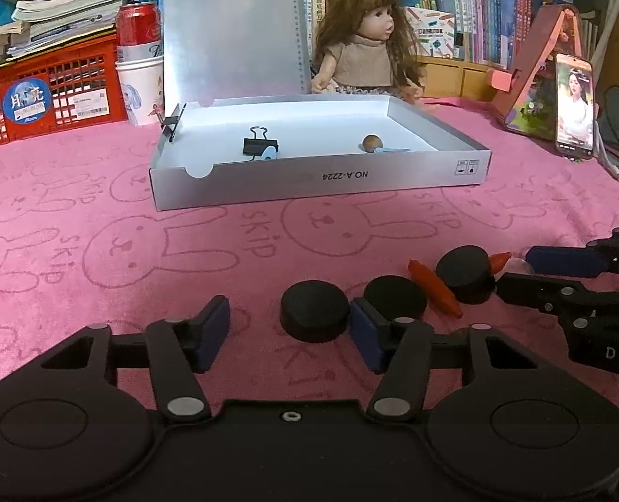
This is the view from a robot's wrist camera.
Between the surface at column 557, row 220 and the surface at column 23, row 140, which is at greater depth? The surface at column 23, row 140
Tell me which of the surface at column 539, row 201 and the surface at column 50, row 241 is more distant from the lens. The surface at column 539, row 201
The surface at column 390, row 119 and the surface at column 560, row 363: which is further from the camera? The surface at column 390, row 119
Depth reading at the surface at column 100, row 362? 7.1 centimeters
What's the 3D distance the surface at column 23, row 140 to the surface at column 50, row 241? 39.4 centimeters
